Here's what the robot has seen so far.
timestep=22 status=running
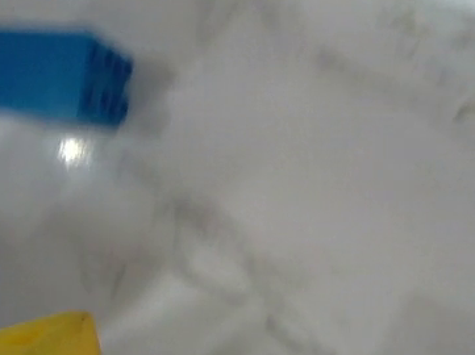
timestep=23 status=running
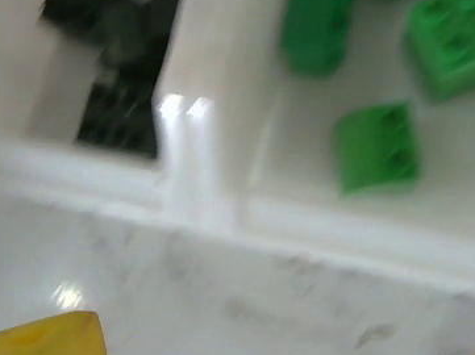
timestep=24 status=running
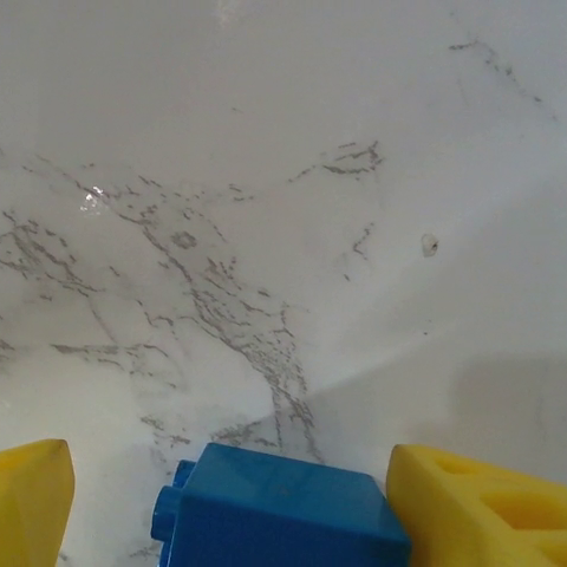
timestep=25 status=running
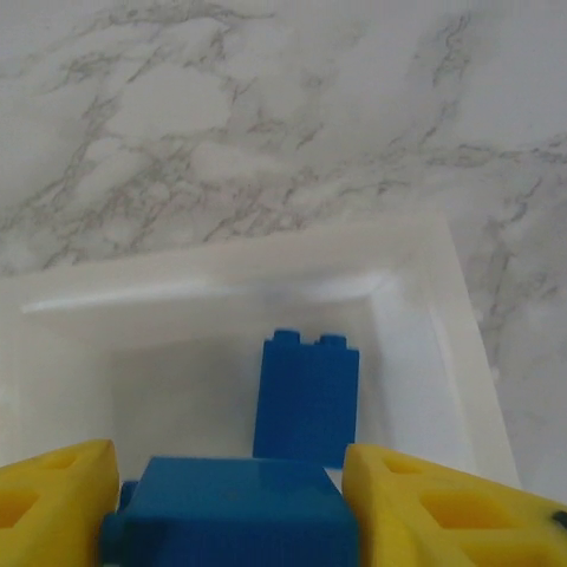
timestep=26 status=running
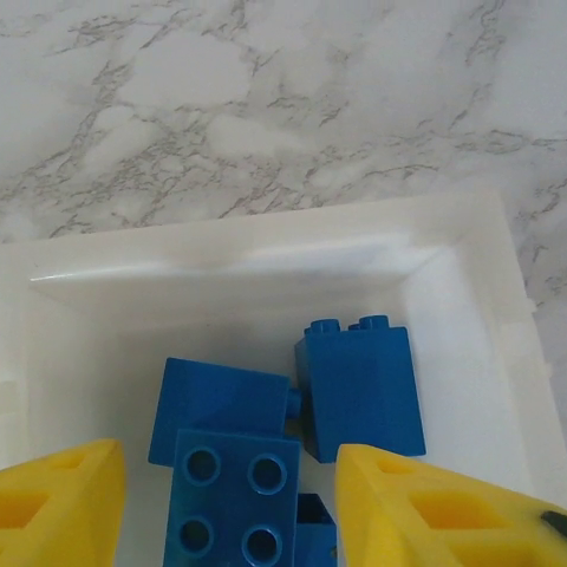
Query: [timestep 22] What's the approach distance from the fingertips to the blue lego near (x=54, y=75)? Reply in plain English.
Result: Approx. 0.103 m.
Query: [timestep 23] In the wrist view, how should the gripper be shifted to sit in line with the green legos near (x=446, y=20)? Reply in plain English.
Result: 0.058 m right and 0.032 m up in the gripper's own frame.
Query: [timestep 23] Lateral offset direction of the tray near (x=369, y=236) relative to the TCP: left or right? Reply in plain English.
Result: For the tray near (x=369, y=236), it's right.
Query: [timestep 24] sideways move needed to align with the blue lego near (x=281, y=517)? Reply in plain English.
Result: Looks like 0.008 m right.
